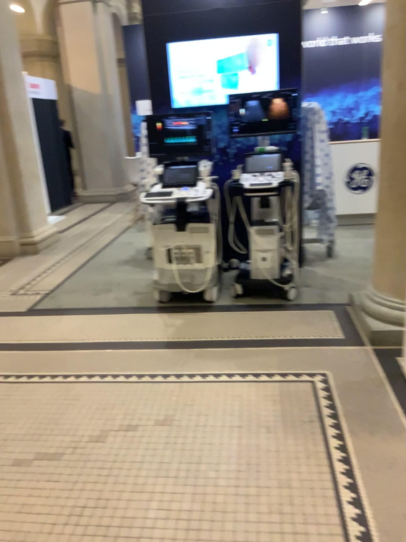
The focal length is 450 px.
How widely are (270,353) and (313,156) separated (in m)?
2.11

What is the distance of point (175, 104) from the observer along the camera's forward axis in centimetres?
417

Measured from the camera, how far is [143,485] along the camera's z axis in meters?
1.94

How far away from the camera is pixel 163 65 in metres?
4.12

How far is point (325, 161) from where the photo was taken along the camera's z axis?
14.4 feet

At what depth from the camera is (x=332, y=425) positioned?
2232mm

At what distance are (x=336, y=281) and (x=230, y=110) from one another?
1.79 metres

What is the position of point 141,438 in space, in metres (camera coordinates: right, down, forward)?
(-0.30, 0.85, 2.24)

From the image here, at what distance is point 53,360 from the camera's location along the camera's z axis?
3068 mm

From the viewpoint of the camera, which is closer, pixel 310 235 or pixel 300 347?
pixel 300 347

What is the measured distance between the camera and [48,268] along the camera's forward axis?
16.2ft

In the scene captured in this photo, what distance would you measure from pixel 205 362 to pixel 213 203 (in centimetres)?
166

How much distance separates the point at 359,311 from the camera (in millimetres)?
3363

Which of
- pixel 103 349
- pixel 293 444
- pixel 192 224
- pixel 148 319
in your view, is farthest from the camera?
pixel 192 224

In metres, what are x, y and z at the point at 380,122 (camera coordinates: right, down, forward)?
(1.08, -0.86, 2.75)

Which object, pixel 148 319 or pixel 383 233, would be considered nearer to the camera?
pixel 383 233

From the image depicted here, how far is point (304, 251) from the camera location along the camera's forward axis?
475 centimetres

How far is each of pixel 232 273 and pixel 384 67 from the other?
1932 millimetres

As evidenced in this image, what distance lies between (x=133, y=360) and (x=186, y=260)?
1192mm

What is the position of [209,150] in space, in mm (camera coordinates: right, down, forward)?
(60, -956, 3783)

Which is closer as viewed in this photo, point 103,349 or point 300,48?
point 103,349

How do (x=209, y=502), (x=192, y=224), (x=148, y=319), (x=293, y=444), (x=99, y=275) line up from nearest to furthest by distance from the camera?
1. (x=209, y=502)
2. (x=293, y=444)
3. (x=148, y=319)
4. (x=192, y=224)
5. (x=99, y=275)

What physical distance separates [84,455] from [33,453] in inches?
10.1
